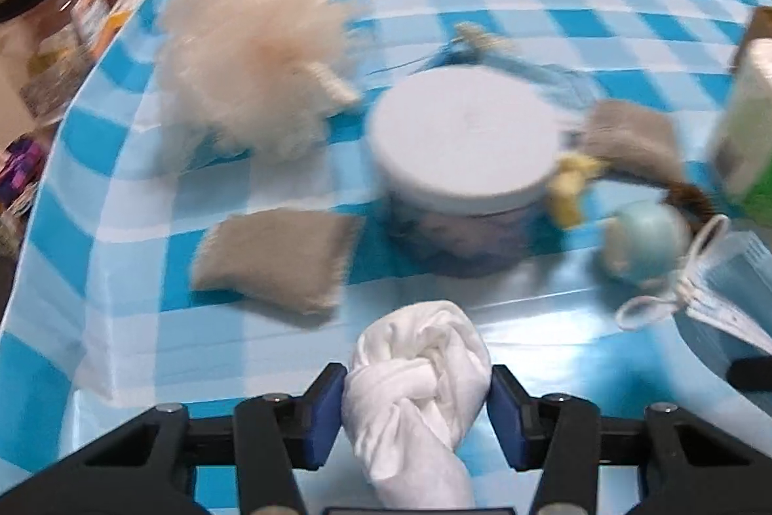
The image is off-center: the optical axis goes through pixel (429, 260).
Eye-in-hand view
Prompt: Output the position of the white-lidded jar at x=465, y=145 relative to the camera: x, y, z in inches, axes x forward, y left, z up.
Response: (9.0, -0.9, 2.1)

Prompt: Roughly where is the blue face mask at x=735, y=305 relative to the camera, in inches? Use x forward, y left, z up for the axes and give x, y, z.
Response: (6.4, -4.9, -0.7)

